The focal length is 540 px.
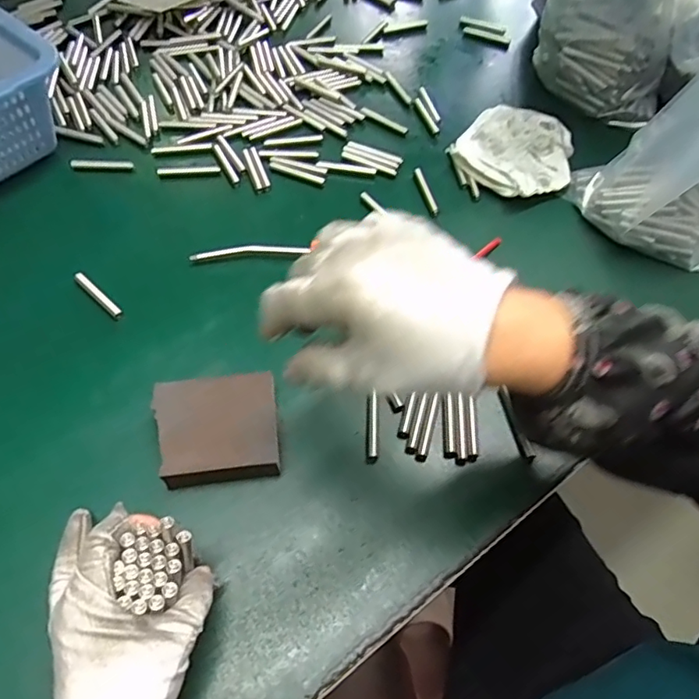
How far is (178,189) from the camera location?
519 mm

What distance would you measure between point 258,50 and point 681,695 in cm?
69.1

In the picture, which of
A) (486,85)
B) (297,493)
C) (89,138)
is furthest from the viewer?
(486,85)

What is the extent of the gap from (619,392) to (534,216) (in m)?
0.322

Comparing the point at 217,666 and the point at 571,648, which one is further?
the point at 571,648

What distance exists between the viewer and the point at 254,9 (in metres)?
0.685

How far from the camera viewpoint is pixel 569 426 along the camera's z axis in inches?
9.77

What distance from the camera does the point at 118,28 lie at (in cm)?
65.9

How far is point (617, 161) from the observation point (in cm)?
49.0

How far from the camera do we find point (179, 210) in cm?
50.1

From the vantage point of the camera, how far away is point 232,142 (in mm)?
552

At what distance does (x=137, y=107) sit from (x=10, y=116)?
139 millimetres

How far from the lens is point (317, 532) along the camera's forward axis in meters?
0.351

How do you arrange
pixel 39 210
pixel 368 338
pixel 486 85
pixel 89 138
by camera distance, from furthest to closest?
1. pixel 486 85
2. pixel 89 138
3. pixel 39 210
4. pixel 368 338

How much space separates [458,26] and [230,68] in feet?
0.975

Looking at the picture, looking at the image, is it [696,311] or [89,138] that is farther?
[89,138]

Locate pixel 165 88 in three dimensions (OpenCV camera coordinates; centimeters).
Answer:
(-20.0, -28.4, 59.7)

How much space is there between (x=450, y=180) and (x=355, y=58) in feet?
0.715

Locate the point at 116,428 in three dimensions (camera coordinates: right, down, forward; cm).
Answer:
(-16.9, 5.8, 39.5)

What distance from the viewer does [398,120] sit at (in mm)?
595

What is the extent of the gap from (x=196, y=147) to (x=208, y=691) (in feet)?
1.547

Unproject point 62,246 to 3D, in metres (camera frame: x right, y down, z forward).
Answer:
(-0.249, -0.090, 0.476)

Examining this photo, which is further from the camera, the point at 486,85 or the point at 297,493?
the point at 486,85
